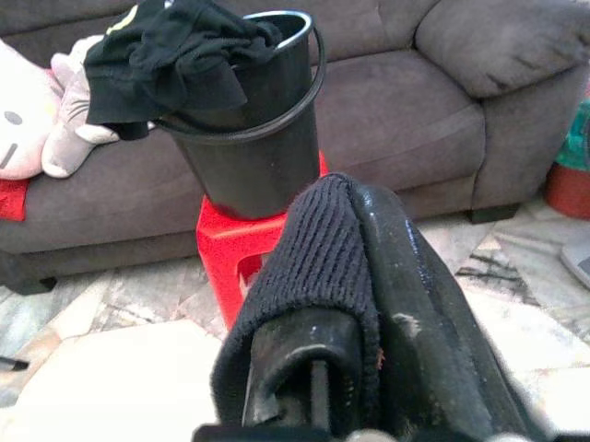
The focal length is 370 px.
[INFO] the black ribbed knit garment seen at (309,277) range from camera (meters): 0.063
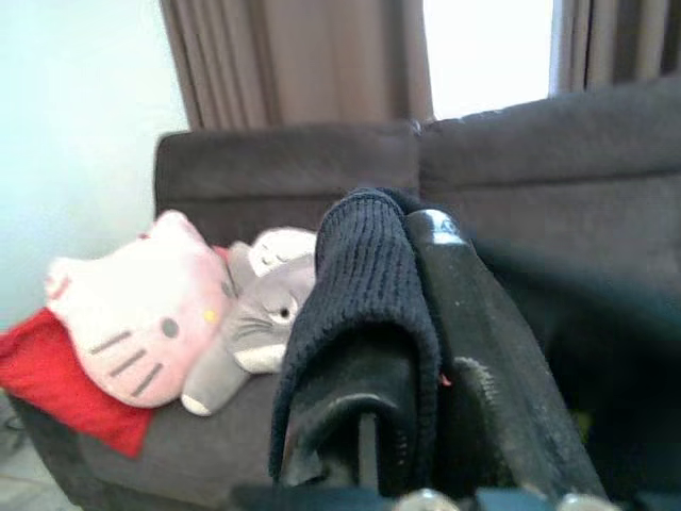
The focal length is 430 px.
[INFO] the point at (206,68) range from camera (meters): 1.491
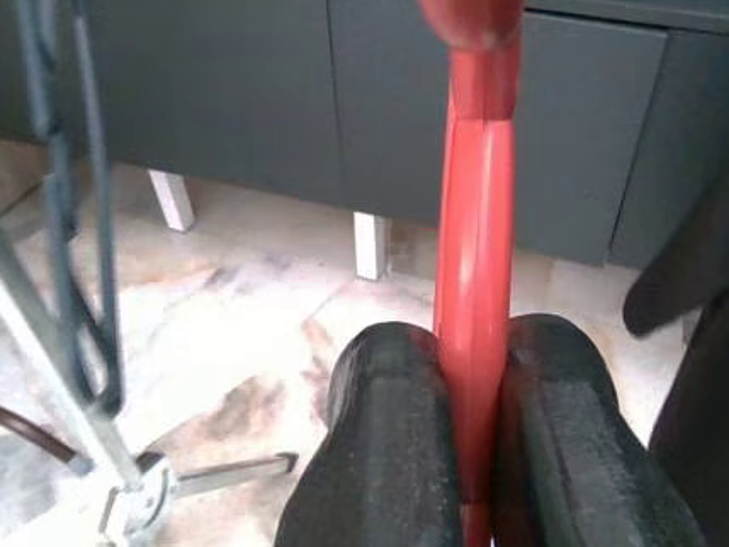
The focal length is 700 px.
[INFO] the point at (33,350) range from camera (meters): 0.465
